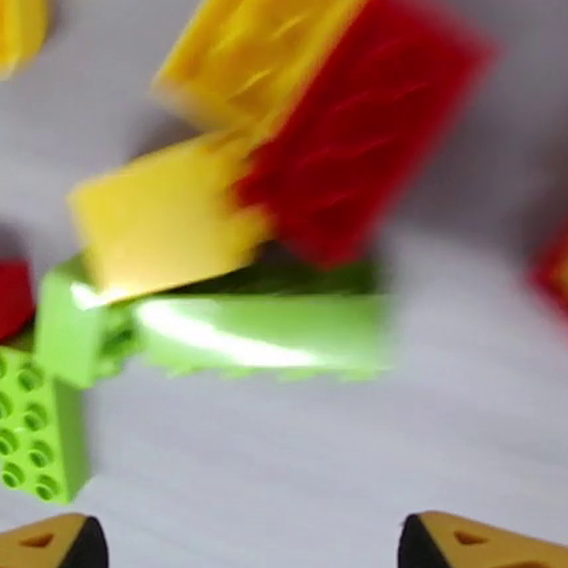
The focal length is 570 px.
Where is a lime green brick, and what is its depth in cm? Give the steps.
Pixel: (86, 339)
Endpoints: (39, 287), (118, 372)
Span in the image = sqrt((118 - 39)^2 + (372 - 287)^2) = 116 px
Actual span: about 3.2 cm
Depth = focal length * actual span / span in the image = 570 * 3.2 / 116 = 15.7 cm
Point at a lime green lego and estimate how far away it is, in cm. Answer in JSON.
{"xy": [35, 410], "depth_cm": 17.1}
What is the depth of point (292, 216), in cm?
13.3
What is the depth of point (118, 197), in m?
0.132
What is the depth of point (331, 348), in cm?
13.0
